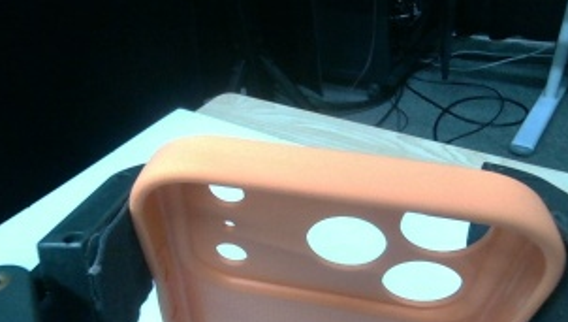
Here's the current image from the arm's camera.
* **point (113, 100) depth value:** 1.166 metres
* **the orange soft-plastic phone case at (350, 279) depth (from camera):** 0.085 metres
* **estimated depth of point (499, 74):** 1.761 metres
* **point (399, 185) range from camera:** 0.064 metres
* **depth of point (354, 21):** 1.508 metres
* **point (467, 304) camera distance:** 0.083 metres
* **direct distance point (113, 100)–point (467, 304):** 1.221 metres
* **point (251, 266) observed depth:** 0.087 metres
